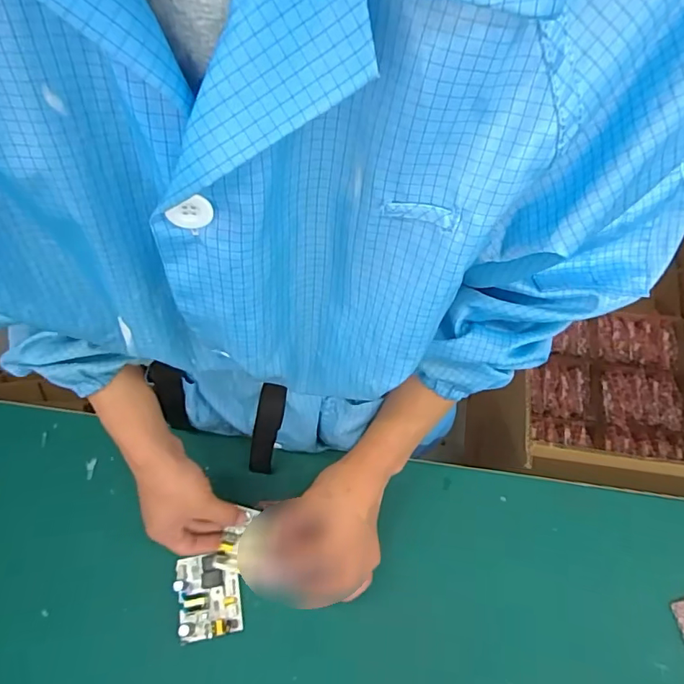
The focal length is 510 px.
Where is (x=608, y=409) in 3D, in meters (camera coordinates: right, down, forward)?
(0.476, 0.119, 0.887)

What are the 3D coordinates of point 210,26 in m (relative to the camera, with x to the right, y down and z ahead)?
(-0.045, -0.109, 0.175)

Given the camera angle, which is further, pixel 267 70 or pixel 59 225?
pixel 59 225

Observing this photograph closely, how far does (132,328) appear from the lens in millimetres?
314

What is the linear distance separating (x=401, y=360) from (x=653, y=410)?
0.81 metres

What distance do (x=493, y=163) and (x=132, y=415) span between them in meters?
0.37

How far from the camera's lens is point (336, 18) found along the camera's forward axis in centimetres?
16.0

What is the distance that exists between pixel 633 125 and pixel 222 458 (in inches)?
20.71

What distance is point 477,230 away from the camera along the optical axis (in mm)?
218

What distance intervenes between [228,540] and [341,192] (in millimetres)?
413

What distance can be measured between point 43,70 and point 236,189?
0.08 m

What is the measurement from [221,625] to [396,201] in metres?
0.50

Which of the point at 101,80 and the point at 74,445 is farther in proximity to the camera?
the point at 74,445

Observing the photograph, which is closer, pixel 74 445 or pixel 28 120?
pixel 28 120

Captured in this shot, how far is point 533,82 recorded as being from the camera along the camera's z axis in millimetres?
188

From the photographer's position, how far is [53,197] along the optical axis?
23.5cm

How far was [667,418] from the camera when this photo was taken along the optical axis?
2.910 feet

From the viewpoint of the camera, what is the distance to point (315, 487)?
1.639 feet

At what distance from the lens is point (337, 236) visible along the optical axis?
26.5cm

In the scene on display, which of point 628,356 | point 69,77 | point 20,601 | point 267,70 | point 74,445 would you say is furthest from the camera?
point 628,356

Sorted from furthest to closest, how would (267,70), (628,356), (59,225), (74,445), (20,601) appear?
(628,356) > (74,445) > (20,601) > (59,225) > (267,70)

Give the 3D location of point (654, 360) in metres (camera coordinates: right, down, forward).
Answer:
(0.584, 0.033, 0.923)

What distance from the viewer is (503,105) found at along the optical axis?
19.4cm
